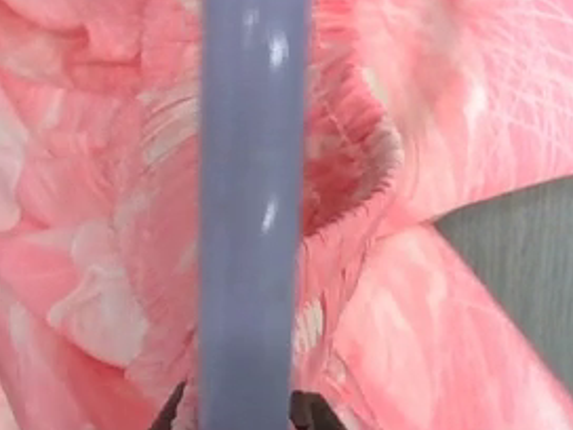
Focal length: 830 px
Query: Is it more than 20 cm from the camera to the point at (548, 428)?
a. No
b. Yes
Result: b. Yes
Query: Tell me the distance between the camera and the point at (441, 51).
a. 14.9 cm
b. 5.2 cm
c. 25.3 cm
d. 8.8 cm
Result: c. 25.3 cm
Query: What is the direct line distance between the point at (441, 51) and the point at (24, 55)?
a. 12.5 cm
b. 23.9 cm
c. 3.4 cm
d. 6.6 cm
Result: a. 12.5 cm
Query: Give me the range from the camera to the point at (523, 159).
a. 25.3 cm
b. 14.7 cm
Result: a. 25.3 cm
Query: Depth-wise, which is further back, the point at (70, 230) or the point at (485, 129)?
a. the point at (485, 129)
b. the point at (70, 230)
Result: a. the point at (485, 129)
Query: the depth at the point at (60, 146)?
a. 23.1 cm
b. 12.0 cm
Result: a. 23.1 cm
Query: The point at (60, 146) from the point at (70, 230), distance?
a. 9.4 cm
b. 2.8 cm
c. 1.5 cm
d. 5.1 cm
Result: b. 2.8 cm
Query: From where this photo was taken, how far away is the point at (24, 55)?
a. 68.2 cm
b. 25.4 cm
c. 41.6 cm
Result: b. 25.4 cm
